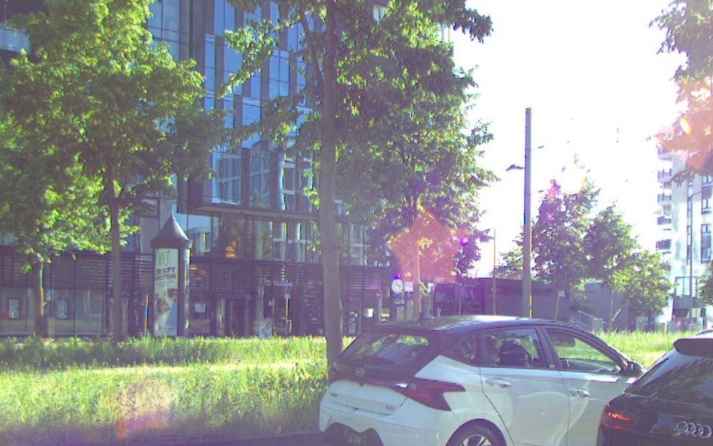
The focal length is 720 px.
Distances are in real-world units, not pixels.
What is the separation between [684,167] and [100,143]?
1363cm

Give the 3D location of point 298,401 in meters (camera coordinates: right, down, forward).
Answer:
(-0.69, 2.03, 8.37)

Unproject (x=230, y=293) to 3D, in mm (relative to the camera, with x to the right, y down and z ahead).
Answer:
(-8615, 4612, 48214)

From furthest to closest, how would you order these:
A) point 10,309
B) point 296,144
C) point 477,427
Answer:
point 10,309
point 296,144
point 477,427

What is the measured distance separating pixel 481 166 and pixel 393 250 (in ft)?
45.3

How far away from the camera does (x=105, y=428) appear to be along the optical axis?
696cm

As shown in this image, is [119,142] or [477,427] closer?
[477,427]

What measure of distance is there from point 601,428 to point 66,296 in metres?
41.9

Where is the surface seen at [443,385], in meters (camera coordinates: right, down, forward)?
(0.68, 1.22, 5.57)

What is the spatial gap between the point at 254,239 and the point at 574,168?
21067mm

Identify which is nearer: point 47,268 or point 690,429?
point 690,429

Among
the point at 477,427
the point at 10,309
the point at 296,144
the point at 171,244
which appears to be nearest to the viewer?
the point at 477,427

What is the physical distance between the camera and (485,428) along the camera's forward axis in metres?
5.81

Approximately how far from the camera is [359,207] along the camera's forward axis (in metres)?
22.4

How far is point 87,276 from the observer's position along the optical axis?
4233 centimetres

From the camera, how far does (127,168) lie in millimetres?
19188

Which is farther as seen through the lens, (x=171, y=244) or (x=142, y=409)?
(x=171, y=244)

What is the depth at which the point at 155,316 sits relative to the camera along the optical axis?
94.1 ft

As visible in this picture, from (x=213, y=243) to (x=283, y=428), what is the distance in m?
51.6

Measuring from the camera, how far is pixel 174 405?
762 centimetres

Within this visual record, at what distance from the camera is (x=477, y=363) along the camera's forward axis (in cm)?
585

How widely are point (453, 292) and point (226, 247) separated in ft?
56.8

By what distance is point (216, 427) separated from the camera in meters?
7.36
